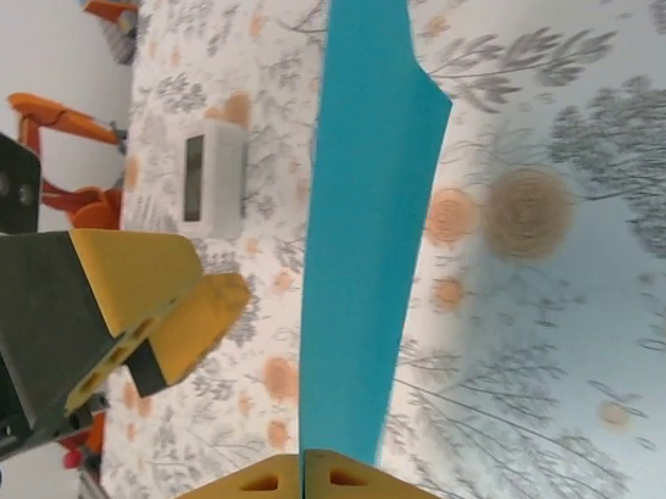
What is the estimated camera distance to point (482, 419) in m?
0.265

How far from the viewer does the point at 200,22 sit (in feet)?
1.627

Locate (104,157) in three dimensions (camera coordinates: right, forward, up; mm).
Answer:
(-276, 673, 111)

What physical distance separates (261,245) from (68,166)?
0.362 meters

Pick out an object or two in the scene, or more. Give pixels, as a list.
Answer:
- paper (363,204)

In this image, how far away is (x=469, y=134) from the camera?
0.913ft

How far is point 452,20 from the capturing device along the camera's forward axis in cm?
28.9

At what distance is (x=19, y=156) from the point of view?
9.60 inches

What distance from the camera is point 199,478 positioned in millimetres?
471

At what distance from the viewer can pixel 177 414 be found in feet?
1.652

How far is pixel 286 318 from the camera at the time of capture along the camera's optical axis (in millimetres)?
384

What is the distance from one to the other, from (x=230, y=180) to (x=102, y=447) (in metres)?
0.468

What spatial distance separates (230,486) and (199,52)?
47.9 cm

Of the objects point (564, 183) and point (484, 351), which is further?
point (484, 351)

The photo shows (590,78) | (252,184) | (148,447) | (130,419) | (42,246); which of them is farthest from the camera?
(130,419)

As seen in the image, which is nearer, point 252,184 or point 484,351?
point 484,351

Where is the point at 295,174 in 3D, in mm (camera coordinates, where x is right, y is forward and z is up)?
(-25, 382, 50)

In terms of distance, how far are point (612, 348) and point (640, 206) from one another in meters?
0.055
